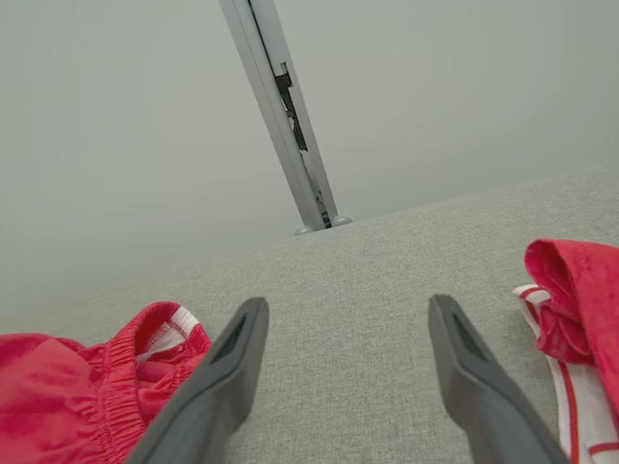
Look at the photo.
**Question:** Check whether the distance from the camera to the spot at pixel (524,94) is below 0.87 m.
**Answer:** Yes.

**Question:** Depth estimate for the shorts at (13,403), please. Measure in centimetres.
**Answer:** Approximately 20.9 cm.

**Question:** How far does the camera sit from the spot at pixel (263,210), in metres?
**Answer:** Approximately 0.726 m.

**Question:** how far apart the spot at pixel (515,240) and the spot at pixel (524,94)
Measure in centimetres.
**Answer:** Approximately 41.1 cm.

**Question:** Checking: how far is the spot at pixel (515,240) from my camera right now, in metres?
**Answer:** Approximately 0.293 m.

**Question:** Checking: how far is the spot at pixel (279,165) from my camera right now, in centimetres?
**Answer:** Approximately 68.8 cm.

